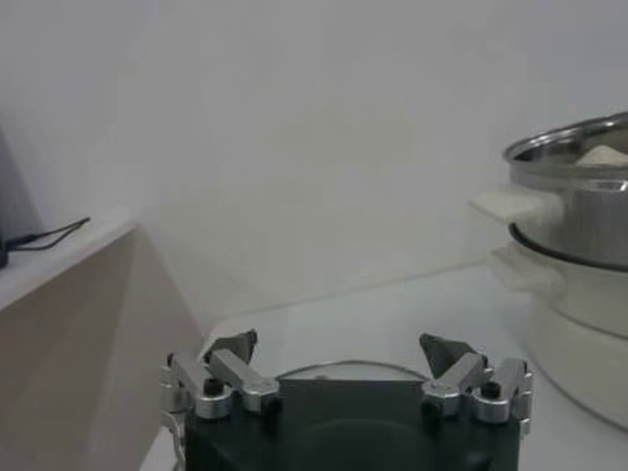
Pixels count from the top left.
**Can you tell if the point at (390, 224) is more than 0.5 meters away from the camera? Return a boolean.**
true

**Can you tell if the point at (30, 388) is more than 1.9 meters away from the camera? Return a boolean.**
false

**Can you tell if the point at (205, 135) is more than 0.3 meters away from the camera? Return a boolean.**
true

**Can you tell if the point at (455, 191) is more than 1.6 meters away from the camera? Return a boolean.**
false

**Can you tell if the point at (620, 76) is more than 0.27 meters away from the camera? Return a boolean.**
true

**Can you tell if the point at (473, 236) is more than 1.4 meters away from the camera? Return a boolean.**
false

